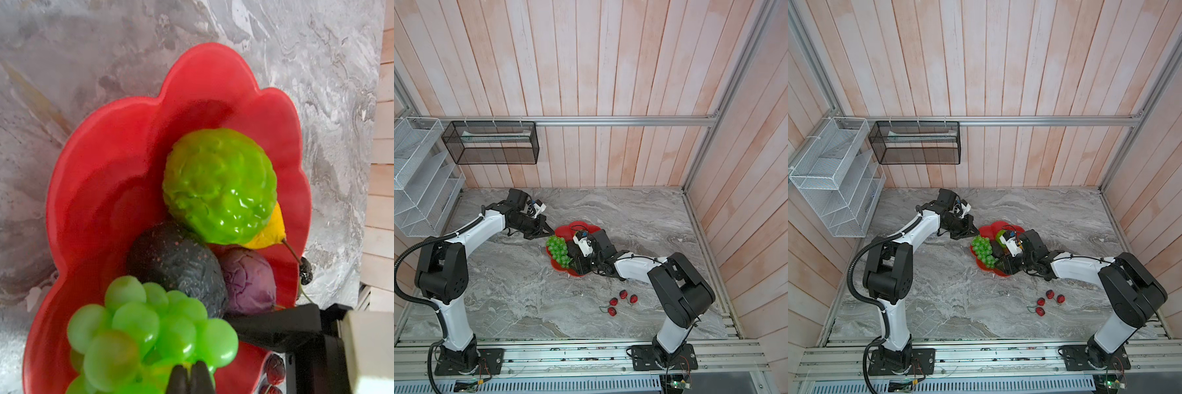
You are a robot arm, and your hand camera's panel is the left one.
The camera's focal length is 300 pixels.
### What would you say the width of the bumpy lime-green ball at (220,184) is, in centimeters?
7.0cm.

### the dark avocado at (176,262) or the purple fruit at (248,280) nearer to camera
The dark avocado.

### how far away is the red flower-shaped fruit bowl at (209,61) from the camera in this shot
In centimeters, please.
16.2cm.

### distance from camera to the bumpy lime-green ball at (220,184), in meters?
0.165m.

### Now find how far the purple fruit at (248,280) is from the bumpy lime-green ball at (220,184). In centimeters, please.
8.8cm.

